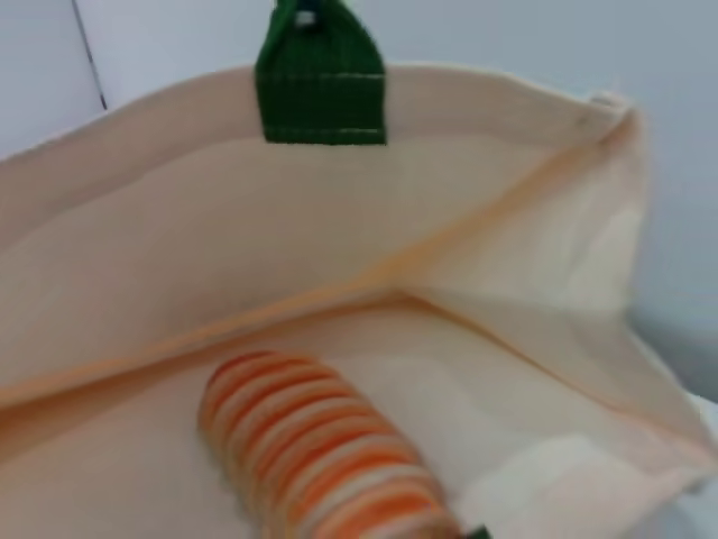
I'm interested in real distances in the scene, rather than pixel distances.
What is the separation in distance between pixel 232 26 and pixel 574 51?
0.341 m

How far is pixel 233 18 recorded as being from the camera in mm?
577

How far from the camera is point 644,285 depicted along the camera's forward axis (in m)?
0.367

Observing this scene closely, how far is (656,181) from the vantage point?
34.3cm

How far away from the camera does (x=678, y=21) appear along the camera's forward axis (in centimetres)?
29.8

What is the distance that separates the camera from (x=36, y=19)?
76.2 cm

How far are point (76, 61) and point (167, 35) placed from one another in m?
0.197

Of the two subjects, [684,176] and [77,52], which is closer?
[684,176]

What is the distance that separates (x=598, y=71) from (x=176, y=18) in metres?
0.451

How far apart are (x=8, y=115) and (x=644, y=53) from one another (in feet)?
2.308

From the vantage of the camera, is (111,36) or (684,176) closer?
(684,176)

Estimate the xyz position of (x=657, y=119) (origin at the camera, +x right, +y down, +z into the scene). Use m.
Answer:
(0.138, -0.072, 0.326)

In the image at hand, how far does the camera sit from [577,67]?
34.3cm

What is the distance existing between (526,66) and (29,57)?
2.060 ft

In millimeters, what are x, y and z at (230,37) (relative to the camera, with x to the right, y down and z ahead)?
(-118, -202, 592)

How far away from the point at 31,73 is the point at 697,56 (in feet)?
2.357

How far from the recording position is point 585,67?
340mm

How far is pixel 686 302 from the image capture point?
352 millimetres

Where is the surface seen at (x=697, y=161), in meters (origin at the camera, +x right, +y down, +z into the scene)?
(0.154, -0.051, 0.321)

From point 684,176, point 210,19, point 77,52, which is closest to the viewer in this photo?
point 684,176

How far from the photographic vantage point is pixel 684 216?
336 millimetres

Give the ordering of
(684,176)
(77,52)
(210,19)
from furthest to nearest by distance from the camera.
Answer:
(77,52) → (210,19) → (684,176)
